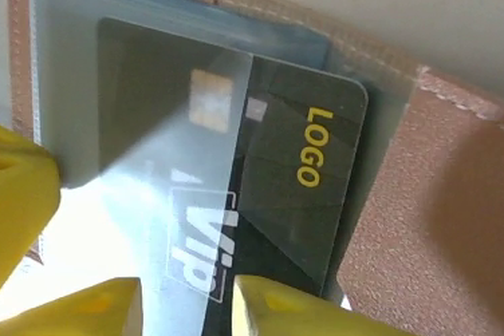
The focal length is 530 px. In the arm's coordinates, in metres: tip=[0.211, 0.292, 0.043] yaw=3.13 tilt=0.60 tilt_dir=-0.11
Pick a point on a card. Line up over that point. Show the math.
Card: pixel (291, 176)
Spot straight below the gripper: (238, 250)
Gap right in the picture ≈ 0.009 m
Gap up in the picture ≈ 0.020 m
Picture right, in the arm's axes = (cos(yaw), sin(yaw)) = (cos(3.13), sin(3.13)) = (-1.000, 0.012)
Picture up, in the arm's axes = (-sin(yaw), cos(yaw)) = (-0.012, -1.000)
Move = gap right × picture right + gap up × picture up = 0.009 × (-1.000, 0.012) + 0.020 × (-0.012, -1.000) = (-0.009, -0.020) m
New position = tip + move = (0.211, 0.292) + (-0.009, -0.020) = (0.202, 0.272) m
Distance to move = √((-0.009)² + (-0.020)²) = 0.022 m
Lined up already (within 0.02 m)? 0.022 ≥ 0.02, so no
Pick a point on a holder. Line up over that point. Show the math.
Holder: pixel (485, 222)
Spot straight below the gripper: (238, 250)
Gap right in the picture ≈ 0.041 m
Gap up in the picture ≈ 0.020 m
Picture right, in the arm's axes = (cos(yaw), sin(yaw)) = (cos(3.13), sin(3.13)) = (-1.000, 0.012)
Picture up, in the arm's axes = (-sin(yaw), cos(yaw)) = (-0.012, -1.000)
Move = gap right × picture right + gap up × picture up = 0.041 × (-1.000, 0.012) + 0.020 × (-0.012, -1.000) = (-0.041, -0.020) m
New position = tip + move = (0.211, 0.292) + (-0.041, -0.020) = (0.170, 0.272) m
Distance to move = √((-0.041)² + (-0.020)²) = 0.046 m
Lined up already (within 0.02 m)? 0.046 ≥ 0.02, so no
